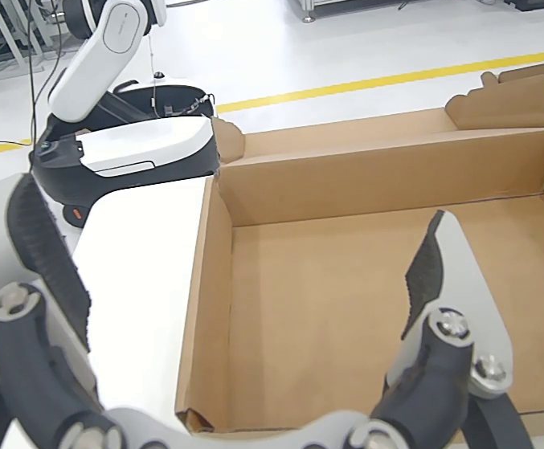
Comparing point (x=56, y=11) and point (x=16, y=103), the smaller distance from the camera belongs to point (x=16, y=103).
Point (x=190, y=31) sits 2.98 meters from the camera.
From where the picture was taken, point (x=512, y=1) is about 2.68 meters away.
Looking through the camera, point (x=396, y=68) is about 2.20 meters away.
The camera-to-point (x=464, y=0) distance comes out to 2.78 meters.
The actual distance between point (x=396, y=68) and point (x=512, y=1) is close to 1.30 meters.
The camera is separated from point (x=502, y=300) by 0.31 meters.
